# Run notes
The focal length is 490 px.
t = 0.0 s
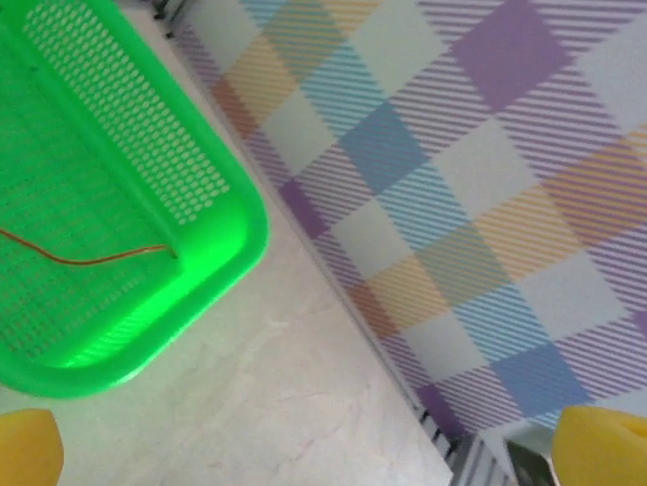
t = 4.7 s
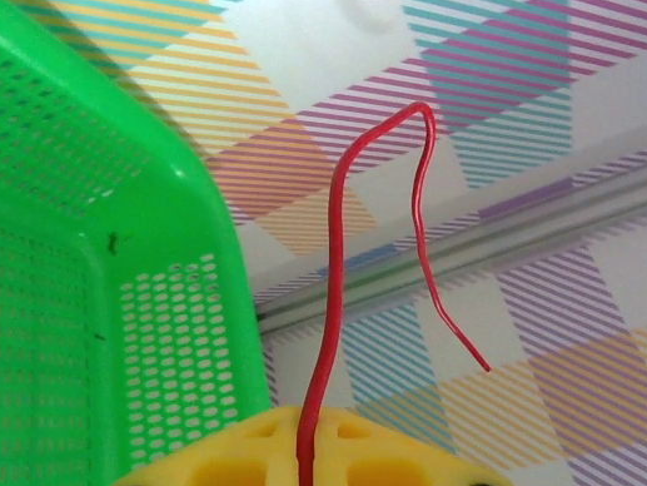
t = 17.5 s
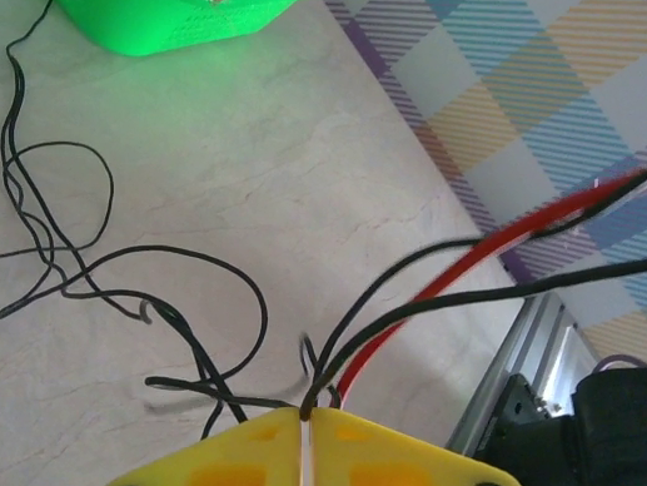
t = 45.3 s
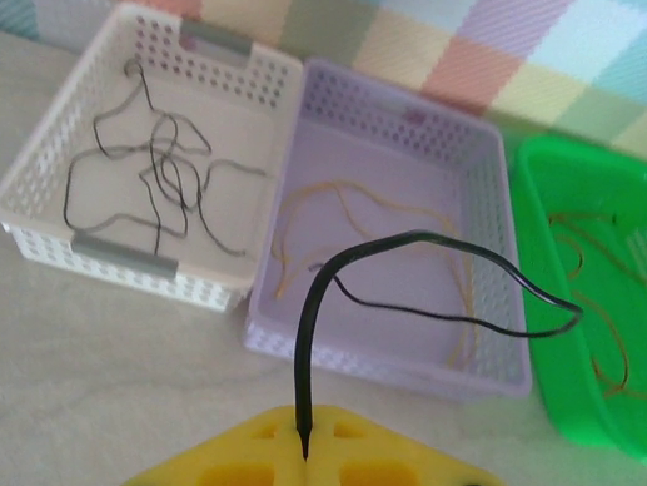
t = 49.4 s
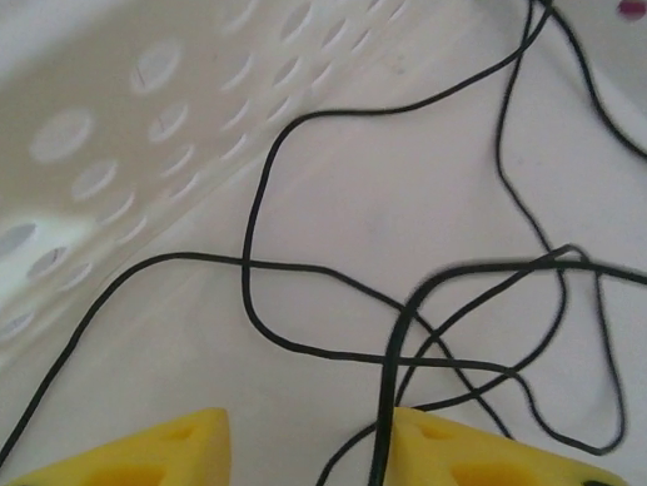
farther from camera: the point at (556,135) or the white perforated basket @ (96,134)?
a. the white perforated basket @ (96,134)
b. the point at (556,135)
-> b
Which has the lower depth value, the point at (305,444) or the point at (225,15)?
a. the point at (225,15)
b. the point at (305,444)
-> a
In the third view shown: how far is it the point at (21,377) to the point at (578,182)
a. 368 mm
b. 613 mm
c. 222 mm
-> b
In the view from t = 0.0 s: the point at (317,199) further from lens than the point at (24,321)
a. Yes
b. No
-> a
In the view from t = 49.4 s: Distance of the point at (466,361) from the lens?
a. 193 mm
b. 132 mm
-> b
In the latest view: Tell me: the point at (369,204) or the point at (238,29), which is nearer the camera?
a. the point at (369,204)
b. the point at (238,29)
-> b
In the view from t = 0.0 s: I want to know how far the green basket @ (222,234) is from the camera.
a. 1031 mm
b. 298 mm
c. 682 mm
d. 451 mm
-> d
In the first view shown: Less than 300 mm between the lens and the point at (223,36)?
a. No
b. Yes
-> a
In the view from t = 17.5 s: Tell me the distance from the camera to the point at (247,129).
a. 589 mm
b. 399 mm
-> b
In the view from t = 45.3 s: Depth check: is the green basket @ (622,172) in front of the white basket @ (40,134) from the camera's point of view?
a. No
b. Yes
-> a
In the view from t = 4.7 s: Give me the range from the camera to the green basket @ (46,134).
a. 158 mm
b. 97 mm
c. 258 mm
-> c
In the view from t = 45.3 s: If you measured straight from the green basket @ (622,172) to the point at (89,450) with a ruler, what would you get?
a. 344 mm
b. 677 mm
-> b
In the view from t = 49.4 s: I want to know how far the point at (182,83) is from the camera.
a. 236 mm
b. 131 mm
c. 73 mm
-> c
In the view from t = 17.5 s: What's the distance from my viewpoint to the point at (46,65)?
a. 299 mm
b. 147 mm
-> a
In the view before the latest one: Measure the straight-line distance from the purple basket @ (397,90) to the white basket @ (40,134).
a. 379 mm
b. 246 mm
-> a
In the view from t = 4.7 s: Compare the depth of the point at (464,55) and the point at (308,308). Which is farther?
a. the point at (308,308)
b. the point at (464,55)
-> a
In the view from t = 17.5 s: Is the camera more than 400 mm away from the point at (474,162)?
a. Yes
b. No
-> a
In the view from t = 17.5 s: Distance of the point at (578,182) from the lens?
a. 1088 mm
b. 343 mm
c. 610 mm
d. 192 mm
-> c
